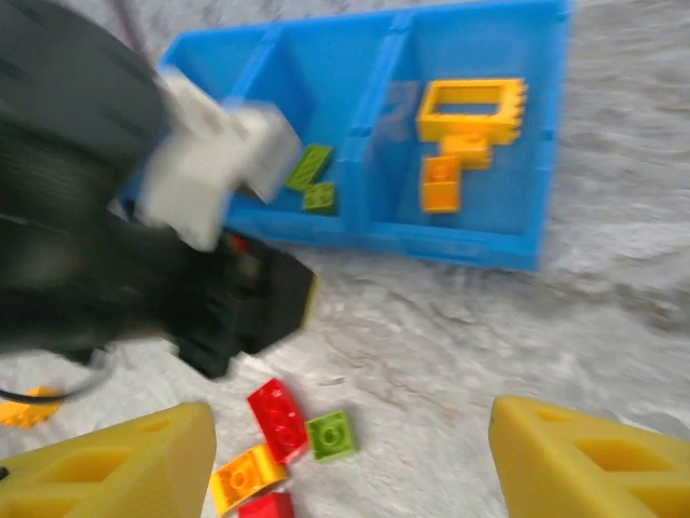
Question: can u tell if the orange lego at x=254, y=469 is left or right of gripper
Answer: left

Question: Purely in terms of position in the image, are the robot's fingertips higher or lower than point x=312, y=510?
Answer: higher

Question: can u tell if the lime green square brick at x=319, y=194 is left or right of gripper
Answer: left

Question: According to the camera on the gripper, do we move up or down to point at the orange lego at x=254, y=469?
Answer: down

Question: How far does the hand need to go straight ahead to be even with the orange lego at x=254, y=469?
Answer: approx. 16 cm

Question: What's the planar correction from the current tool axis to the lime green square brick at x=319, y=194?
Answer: 3 cm left, 6 cm down

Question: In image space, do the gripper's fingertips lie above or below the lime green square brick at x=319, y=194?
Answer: below

